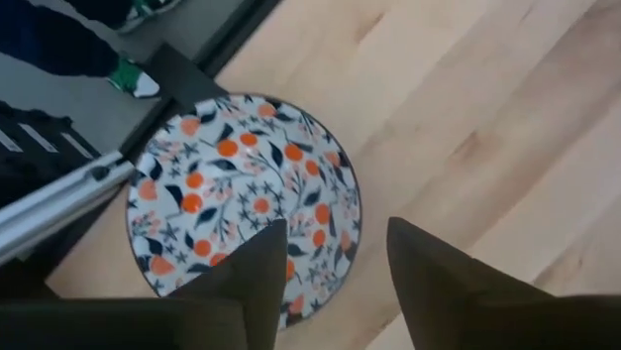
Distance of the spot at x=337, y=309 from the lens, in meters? Maybe 0.212m.
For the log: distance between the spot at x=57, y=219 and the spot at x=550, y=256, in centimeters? Close to 30.6cm.
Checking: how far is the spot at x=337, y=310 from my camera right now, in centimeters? Maybe 21.2cm.
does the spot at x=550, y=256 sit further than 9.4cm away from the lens Yes.
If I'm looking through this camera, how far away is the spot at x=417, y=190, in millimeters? Its depth is about 207mm.
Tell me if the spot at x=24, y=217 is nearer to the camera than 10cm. No.
